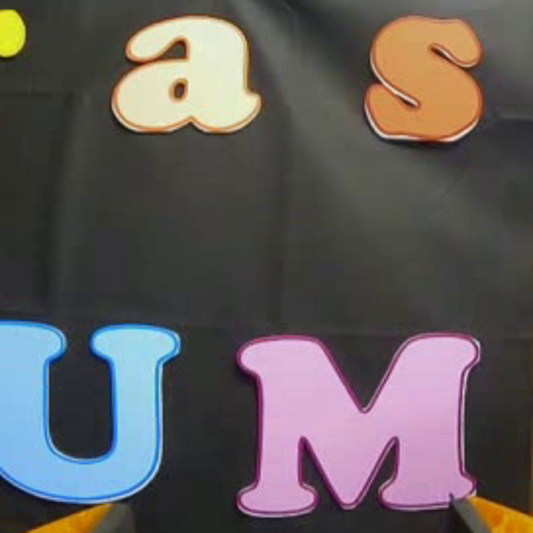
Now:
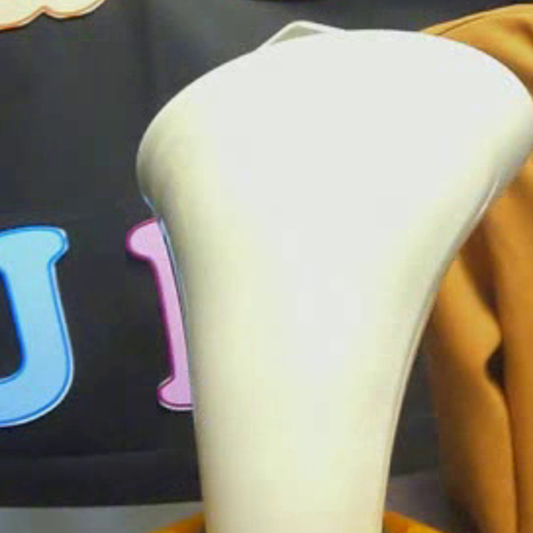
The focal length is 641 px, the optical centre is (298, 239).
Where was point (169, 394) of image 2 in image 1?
[249, 501]
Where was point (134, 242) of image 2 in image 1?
[245, 357]
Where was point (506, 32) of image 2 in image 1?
out of view
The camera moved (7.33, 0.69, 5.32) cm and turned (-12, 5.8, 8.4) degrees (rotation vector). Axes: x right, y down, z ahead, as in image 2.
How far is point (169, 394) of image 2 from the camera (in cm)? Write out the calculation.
Match in image 1: (249, 501)
Lens distortion: too large to triangulate
Estimated depth: about 88.1 cm
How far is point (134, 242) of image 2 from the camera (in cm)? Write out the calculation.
Match in image 1: (245, 357)
Lens distortion: too large to triangulate
Estimated depth: about 87.5 cm
